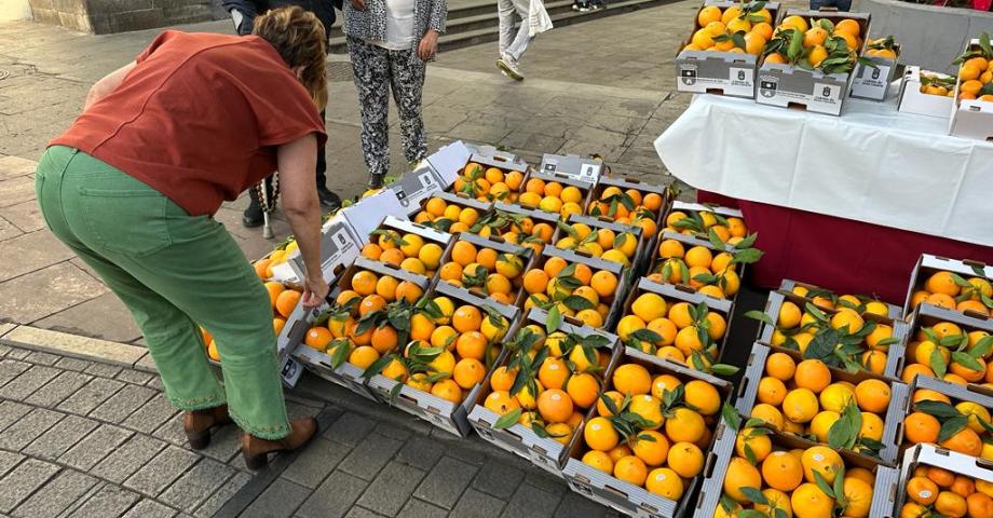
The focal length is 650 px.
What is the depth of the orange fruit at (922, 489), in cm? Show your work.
Edge pixels: (906, 490), (939, 490)
Real size ≈ 9.3 cm
Apparent size = 939 − 906 = 33 px
Depth = focal length × real size / apparent size = 650 × 9.3 / 33 = 183.2 cm
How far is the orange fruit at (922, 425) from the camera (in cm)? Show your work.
Edge pixels: (903, 427), (940, 427)
Real size ≈ 11.7 cm
Apparent size = 940 − 903 = 37 px
Depth = focal length × real size / apparent size = 650 × 11.7 / 37 = 205.5 cm
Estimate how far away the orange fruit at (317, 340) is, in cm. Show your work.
Edge pixels: (304, 338), (333, 338)
Real size ≈ 12.5 cm
Apparent size = 333 − 304 = 29 px
Depth = focal length × real size / apparent size = 650 × 12.5 / 29 = 280.2 cm
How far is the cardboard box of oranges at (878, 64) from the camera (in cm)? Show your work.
Edge pixels: (887, 35), (867, 99)
Real size ≈ 34.1 cm
Apparent size = √((887 − 867)² + (99 − 35)²) = 67 px
Depth = focal length × real size / apparent size = 650 × 34.1 / 67 = 330.8 cm
